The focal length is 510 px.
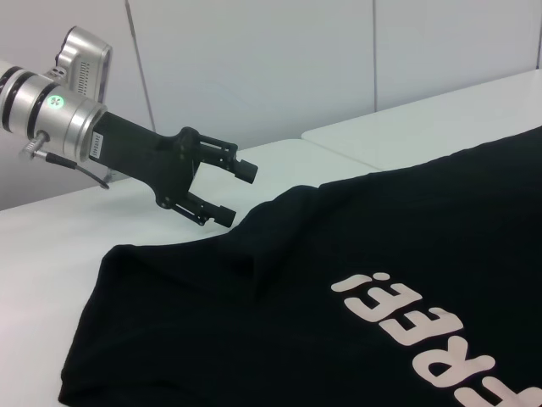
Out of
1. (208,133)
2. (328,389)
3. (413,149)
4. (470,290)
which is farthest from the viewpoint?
(208,133)

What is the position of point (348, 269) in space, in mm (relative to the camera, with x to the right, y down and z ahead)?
(62, 56, 440)

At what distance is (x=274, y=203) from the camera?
1.862 feet

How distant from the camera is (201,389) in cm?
32.7

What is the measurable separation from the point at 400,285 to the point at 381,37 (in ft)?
1.971

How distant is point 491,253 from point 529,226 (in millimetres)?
64

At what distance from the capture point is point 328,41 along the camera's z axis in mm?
852

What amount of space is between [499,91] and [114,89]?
26.22 inches

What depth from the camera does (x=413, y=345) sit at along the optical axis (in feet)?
1.118

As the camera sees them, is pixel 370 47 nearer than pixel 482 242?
No

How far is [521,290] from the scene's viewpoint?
0.389m

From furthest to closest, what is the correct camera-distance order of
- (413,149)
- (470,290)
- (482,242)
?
1. (413,149)
2. (482,242)
3. (470,290)

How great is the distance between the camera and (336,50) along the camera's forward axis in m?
0.865

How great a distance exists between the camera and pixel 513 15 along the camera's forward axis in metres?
0.986

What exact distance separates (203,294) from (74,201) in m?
0.339

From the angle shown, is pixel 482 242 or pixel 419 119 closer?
pixel 482 242

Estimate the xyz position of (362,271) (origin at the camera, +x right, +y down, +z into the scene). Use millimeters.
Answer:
(73, 57, 435)

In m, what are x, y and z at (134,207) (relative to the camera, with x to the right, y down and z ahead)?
(-0.177, 0.003, 0.641)

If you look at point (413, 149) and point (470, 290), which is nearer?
point (470, 290)

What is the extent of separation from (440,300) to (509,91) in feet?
2.240

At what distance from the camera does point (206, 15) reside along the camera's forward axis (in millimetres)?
760

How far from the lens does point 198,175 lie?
28.50 inches

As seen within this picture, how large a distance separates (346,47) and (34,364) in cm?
68.7
